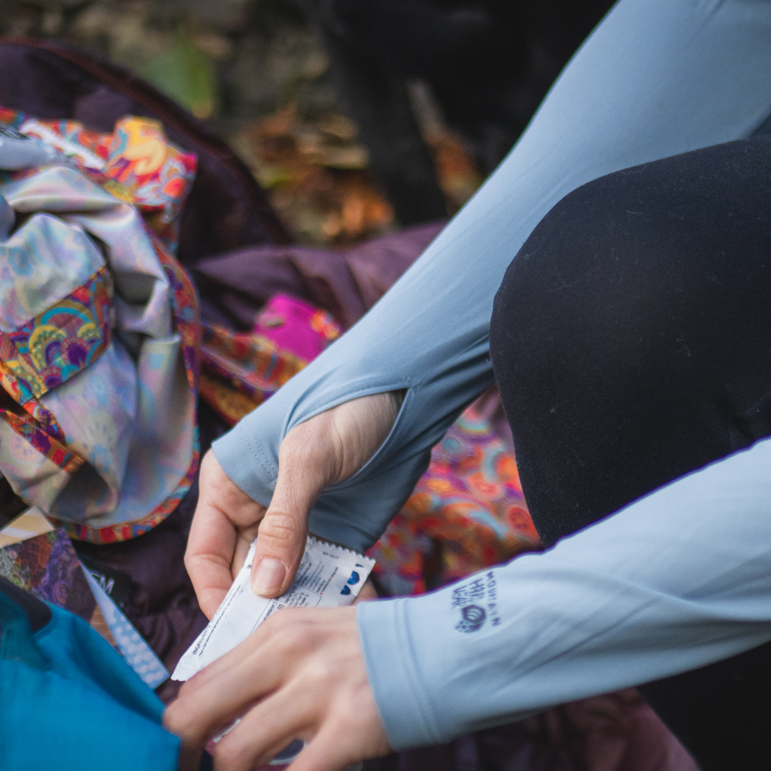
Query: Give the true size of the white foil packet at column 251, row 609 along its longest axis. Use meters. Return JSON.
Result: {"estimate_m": 0.095}
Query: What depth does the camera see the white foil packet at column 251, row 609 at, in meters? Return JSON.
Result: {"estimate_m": 0.442}
